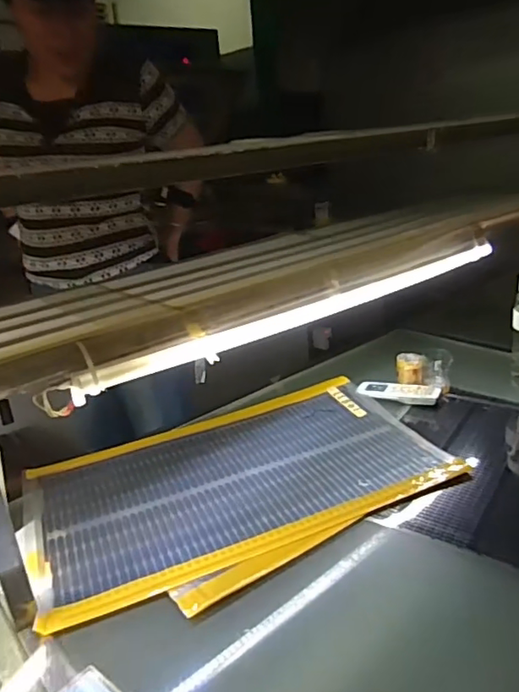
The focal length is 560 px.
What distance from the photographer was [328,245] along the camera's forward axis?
3.589ft

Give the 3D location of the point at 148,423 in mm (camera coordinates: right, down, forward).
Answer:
(-278, 193, 1390)

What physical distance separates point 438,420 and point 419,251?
0.332 metres

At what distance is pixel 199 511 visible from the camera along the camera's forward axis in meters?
0.843

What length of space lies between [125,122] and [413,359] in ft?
2.627

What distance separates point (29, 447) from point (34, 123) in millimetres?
923

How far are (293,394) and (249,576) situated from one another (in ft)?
1.768

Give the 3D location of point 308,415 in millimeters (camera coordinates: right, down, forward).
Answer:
(96, 137, 1095)

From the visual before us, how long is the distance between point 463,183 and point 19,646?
232.2 cm

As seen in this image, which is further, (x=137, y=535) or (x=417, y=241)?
(x=417, y=241)

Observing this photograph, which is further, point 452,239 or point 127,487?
point 452,239

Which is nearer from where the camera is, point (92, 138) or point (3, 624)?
point (3, 624)

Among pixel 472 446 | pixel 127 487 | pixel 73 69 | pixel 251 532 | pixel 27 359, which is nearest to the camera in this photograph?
pixel 27 359

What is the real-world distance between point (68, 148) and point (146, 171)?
2.050 feet

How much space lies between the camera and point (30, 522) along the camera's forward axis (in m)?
0.856

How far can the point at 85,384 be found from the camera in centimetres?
63.0

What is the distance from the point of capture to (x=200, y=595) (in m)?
0.677

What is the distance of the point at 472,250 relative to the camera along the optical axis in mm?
1150

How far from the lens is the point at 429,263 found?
103.6 cm

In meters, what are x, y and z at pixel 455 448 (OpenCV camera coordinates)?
(0.342, 0.179, 0.971)

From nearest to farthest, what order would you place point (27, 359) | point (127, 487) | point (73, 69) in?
point (27, 359) < point (127, 487) < point (73, 69)

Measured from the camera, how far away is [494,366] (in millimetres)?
1278

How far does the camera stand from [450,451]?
3.163ft
